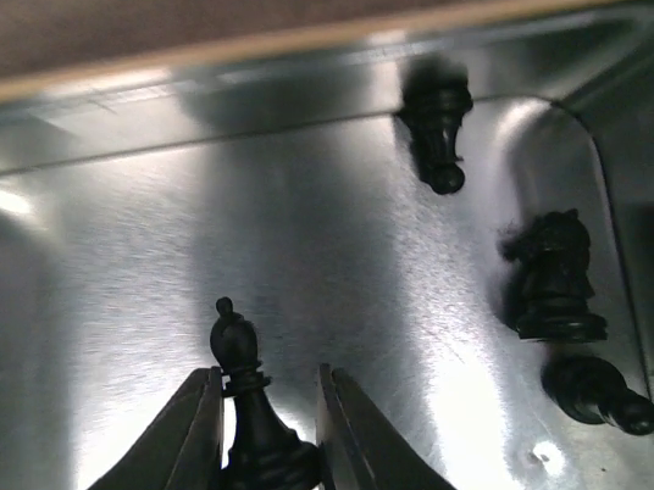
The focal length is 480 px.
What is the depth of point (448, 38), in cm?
8.5
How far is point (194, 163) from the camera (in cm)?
13.2
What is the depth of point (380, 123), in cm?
12.7
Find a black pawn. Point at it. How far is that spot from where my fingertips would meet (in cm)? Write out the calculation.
Where the fingertips would meet: at (269, 397), depth ≈ 9.5 cm
Black pawn: at (585, 384), depth ≈ 10.8 cm
Forward = object depth − fingertip depth = 10.8 − 9.5 = 1.3 cm
Right of the fingertips ≈ 7.2 cm
Down from the fingertips ≈ 0.2 cm
Distance = √(forward² + right² + down²) = √(1.3² + 7.2² + 0.2²) = 7.3 cm
